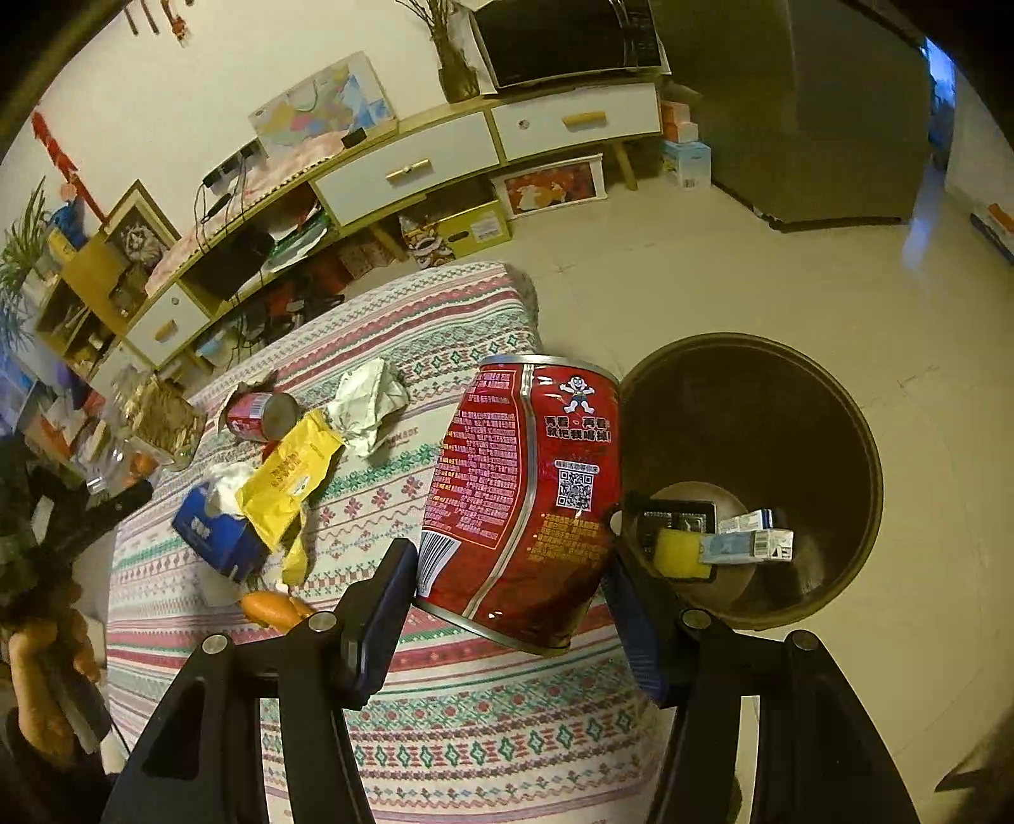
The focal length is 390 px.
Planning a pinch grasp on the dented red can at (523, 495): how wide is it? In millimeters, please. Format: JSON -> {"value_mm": 51}
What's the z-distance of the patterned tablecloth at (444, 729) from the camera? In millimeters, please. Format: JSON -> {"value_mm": 191}
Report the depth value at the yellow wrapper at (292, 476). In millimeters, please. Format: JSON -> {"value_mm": 300}
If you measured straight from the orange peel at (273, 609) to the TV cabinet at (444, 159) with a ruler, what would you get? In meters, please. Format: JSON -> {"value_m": 1.016}
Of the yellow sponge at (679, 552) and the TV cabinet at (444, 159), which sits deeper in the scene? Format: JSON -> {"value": "TV cabinet"}
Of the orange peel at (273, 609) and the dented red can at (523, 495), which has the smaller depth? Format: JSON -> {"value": "dented red can"}
